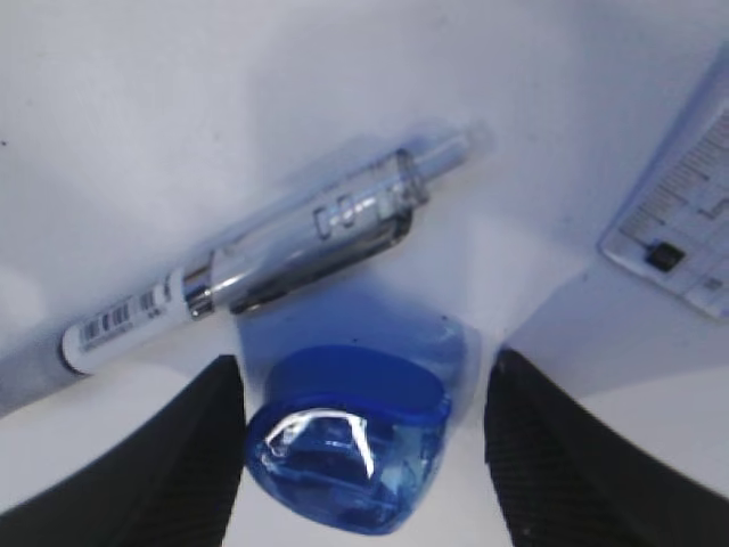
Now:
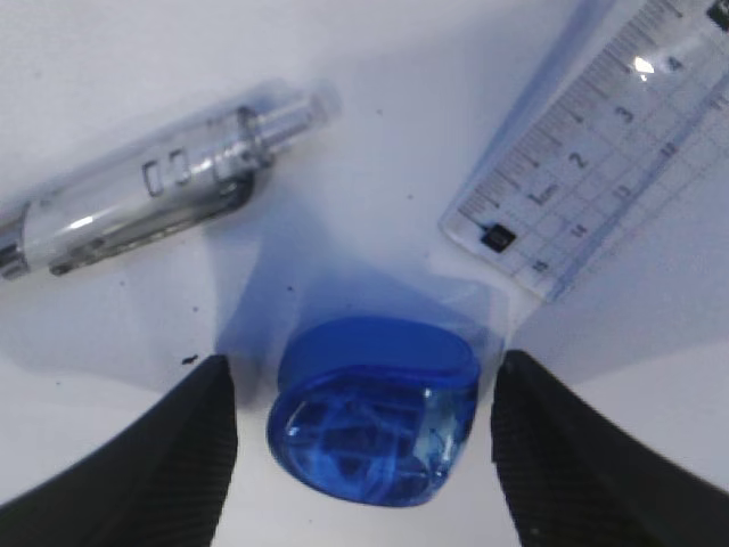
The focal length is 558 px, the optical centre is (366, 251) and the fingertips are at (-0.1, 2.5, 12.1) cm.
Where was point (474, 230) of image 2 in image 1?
[637, 250]
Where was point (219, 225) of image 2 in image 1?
[383, 258]
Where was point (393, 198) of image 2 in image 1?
[546, 223]
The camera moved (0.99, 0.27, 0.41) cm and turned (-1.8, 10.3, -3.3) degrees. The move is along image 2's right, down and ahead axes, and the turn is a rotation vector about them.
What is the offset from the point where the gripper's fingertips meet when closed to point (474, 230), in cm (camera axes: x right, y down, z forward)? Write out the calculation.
Same point in image 1: (637, 250)
Lens distortion: small
With the camera's turn undone = (637, 250) rotated by (1.8, -10.3, 3.3) degrees = (522, 245)
Disparity in x = 522 - 474 = 48 px
Pixels from centre = 522 - 366 = 156 px
Depth = (focal length × move right - pixels from centre × move ahead) / disparity = (558 × 0.99 - 156 × 0.41) / 48 = (552.42 - 63.96) / 48 = 488.46 / 48 = 10.2 cm
Right of the camera = (x - centre x) × depth / focal length = (474 - 366) × 10.2 / 558 = 2.0 cm
Down from the camera = (y - centre y) × depth / focal length = (230 - 251) × 10.2 / 558 = -0.4 cm
From the fingertips = (right, down, depth) - fingertips = (2.0, -0.4, 10.2) - (-0.1, 2.5, 12.1) = (2.1, -2.9, -1.9) cm
Between the fingers? no
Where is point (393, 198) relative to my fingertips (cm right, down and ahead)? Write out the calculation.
Same point in image 1: (546, 223)
Lens distortion: small
With the camera's turn undone = (546, 223) rotated by (1.8, -10.3, 3.3) degrees = (442, 214)
Disparity in x = 442 - 393 = 49 px
Pixels from centre = 442 - 366 = 76 px
Depth = (focal length × move right - pixels from centre × move ahead) / disparity = (558 × 0.99 - 76 × 0.41) / 49 = (552.42 - 31.16) / 49 = 521.26 / 49 = 10.6 cm
Right of the camera = (x - centre x) × depth / focal length = (393 - 366) × 10.6 / 558 = 0.5 cm
Down from the camera = (y - centre y) × depth / focal length = (198 - 251) × 10.6 / 558 = -1.0 cm
From the fingertips = (right, down, depth) - fingertips = (0.5, -1.0, 10.6) - (-0.1, 2.5, 12.1) = (0.6, -3.5, -1.5) cm
Between the fingers? no
